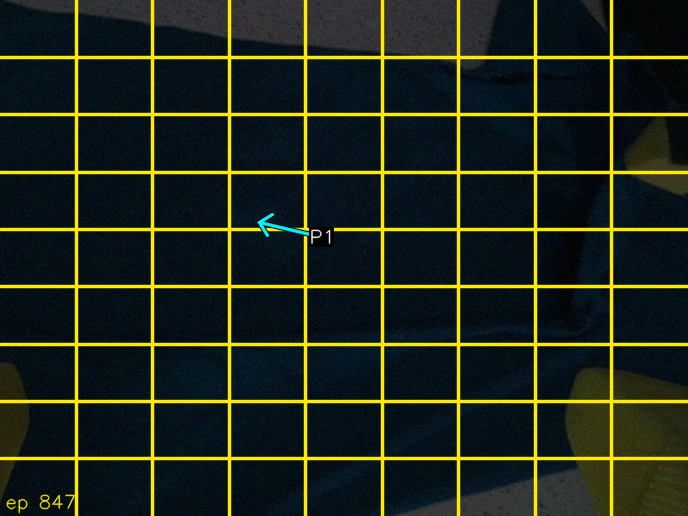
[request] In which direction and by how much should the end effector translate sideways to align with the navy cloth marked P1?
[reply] left: 2.3cm
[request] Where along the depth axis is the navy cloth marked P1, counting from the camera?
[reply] 34.8cm
